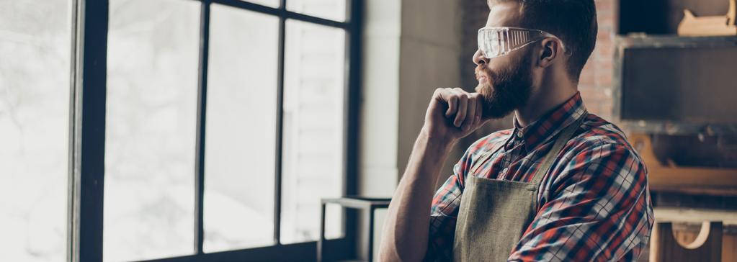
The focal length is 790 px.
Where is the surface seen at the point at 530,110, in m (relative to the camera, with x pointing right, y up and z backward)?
(0.32, 0.04, -1.57)

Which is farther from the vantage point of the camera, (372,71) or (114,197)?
(372,71)

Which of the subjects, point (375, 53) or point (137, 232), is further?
point (375, 53)

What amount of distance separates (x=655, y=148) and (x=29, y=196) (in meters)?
2.55

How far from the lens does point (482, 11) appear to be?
4109 mm

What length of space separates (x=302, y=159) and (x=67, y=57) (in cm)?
133

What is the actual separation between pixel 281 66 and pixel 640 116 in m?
1.54

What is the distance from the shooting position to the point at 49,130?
2619 mm

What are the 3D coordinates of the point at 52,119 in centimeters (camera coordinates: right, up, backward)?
(-105, 4, -262)

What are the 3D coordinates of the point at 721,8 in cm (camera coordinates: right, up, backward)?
(148, 52, -332)

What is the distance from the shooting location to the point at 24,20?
2.52 m

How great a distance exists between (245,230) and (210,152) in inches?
15.7

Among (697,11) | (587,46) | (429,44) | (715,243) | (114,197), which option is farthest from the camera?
(429,44)

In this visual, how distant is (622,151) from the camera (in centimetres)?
133

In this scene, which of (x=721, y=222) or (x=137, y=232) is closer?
(x=721, y=222)

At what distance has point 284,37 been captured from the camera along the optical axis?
3.46 m

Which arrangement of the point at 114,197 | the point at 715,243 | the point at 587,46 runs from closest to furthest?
the point at 587,46 < the point at 715,243 < the point at 114,197

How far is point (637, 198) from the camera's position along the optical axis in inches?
51.8

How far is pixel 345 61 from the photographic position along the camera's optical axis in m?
3.84

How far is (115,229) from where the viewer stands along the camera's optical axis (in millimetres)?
2818

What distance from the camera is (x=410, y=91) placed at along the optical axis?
3861 millimetres

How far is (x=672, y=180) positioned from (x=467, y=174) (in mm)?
1920

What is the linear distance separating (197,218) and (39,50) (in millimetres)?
906
